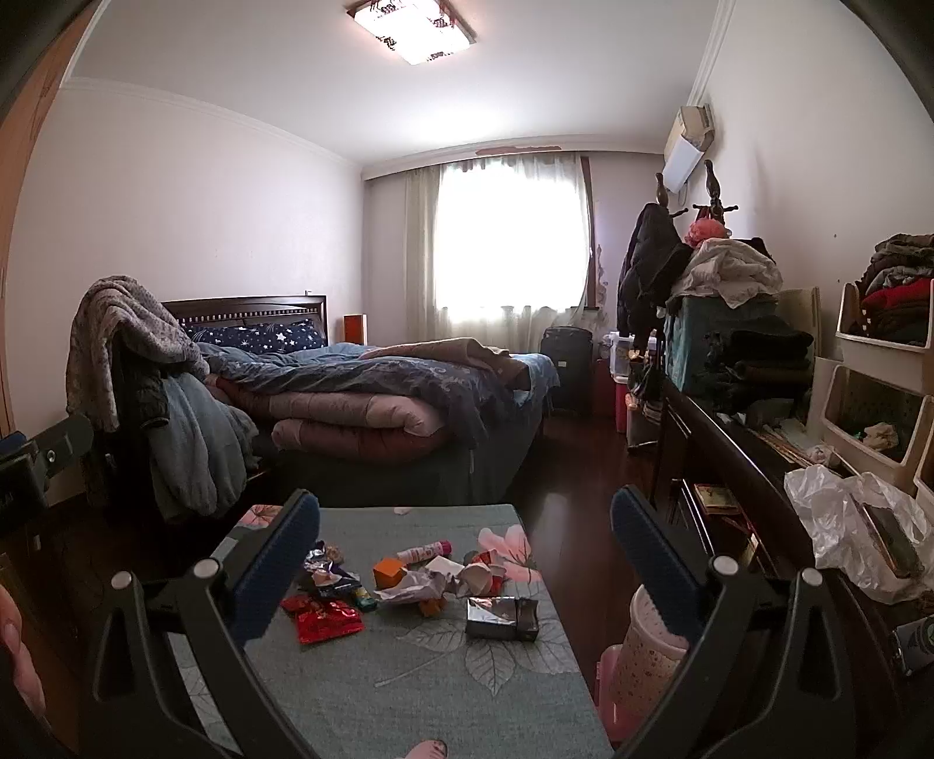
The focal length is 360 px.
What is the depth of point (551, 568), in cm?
119.4
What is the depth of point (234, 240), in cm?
211.2
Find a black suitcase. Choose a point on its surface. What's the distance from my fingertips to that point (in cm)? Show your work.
Where the fingertips would meet: at (471, 486), depth ~ 12.9 cm
Black suitcase: at (569, 346), depth ~ 292.1 cm
Forward = object depth - fingertip depth = 292.1 - 12.9 = 279.2 cm
Right of the fingertips ~ 84.9 cm
Down from the fingertips ~ -38.2 cm
Straight-line distance = sqrt(forward**2 + right**2 + down**2) = sqrt(279.2**2 + 84.9**2 + (-38.2)**2) = 294.3 cm
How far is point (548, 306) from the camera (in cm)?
321.4
